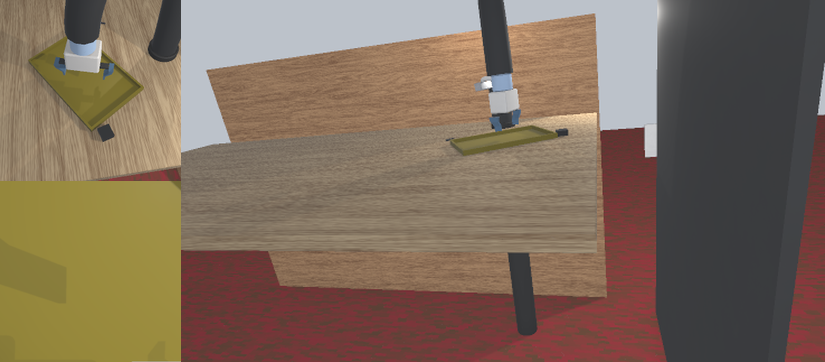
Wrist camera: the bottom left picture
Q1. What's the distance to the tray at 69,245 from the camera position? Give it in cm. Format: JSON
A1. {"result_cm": 15.5}

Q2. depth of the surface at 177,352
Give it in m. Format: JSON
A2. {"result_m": 0.165}

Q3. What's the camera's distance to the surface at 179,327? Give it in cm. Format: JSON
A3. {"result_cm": 16.2}

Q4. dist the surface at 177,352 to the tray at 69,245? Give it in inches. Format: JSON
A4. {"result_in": 3.9}

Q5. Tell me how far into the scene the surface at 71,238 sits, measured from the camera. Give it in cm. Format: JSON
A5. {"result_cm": 15.4}

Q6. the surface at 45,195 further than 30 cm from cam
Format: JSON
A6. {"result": false}

